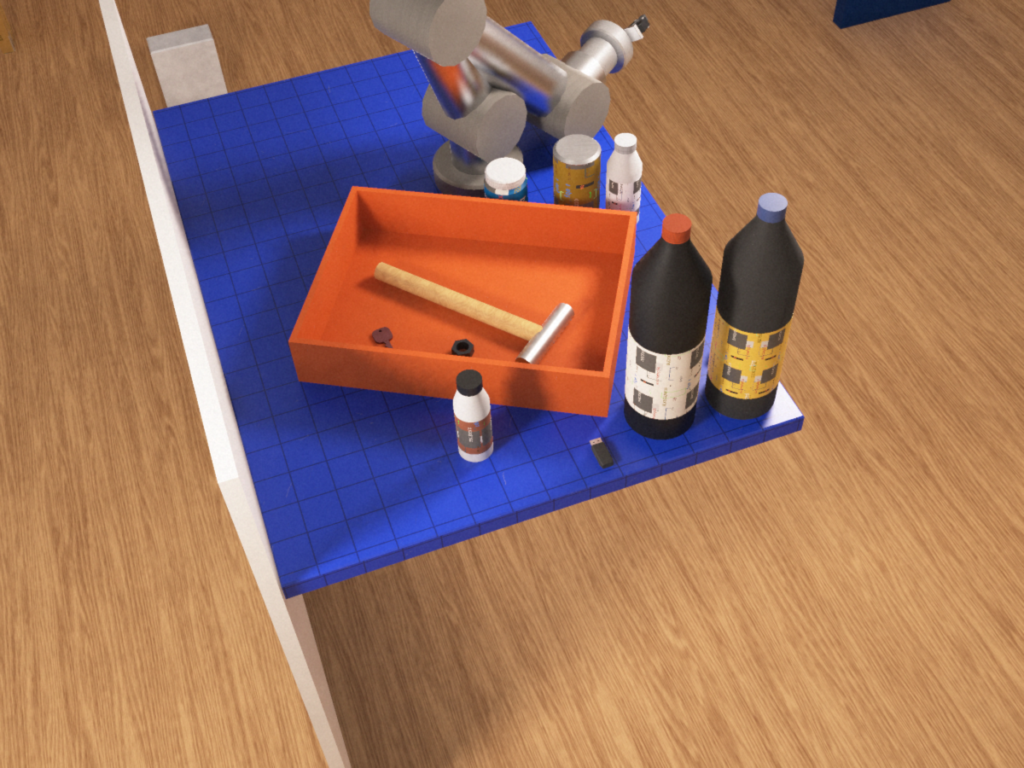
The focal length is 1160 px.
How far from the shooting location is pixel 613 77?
328.2cm

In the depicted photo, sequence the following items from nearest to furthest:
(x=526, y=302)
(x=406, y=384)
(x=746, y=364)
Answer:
(x=746, y=364), (x=406, y=384), (x=526, y=302)

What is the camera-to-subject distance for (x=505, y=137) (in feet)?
5.44

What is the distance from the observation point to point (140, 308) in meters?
2.75

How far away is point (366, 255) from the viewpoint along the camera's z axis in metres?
1.65

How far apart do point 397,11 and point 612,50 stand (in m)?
0.43

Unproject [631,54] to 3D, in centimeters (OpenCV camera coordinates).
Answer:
(18.5, -50.8, 179.3)

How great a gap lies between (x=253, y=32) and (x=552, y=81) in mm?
2115

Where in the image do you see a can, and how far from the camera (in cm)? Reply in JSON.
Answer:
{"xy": [577, 171], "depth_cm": 158.8}

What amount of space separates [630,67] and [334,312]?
1995 millimetres

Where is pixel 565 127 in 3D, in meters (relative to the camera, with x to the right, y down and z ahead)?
(0.077, -0.372, 1.691)

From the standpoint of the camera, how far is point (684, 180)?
298.0 centimetres

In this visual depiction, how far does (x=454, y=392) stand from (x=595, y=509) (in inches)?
36.83

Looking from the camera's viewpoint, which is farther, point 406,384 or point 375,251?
point 375,251

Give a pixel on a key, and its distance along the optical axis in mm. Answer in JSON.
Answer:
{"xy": [383, 336], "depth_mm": 1538}

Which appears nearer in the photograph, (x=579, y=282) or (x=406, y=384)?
(x=406, y=384)

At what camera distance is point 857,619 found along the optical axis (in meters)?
2.15

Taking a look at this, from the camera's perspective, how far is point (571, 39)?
134.26 inches

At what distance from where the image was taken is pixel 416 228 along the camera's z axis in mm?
1663
